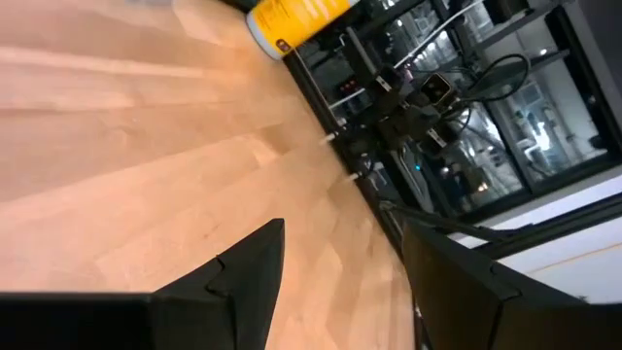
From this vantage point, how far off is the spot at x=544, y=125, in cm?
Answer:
337.1 cm
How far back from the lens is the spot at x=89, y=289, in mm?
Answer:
173 mm
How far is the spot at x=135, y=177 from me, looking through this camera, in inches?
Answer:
9.2 in
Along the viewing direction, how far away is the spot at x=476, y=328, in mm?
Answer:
65 mm
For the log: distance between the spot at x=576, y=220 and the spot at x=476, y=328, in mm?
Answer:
779 mm
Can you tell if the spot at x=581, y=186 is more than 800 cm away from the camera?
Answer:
no
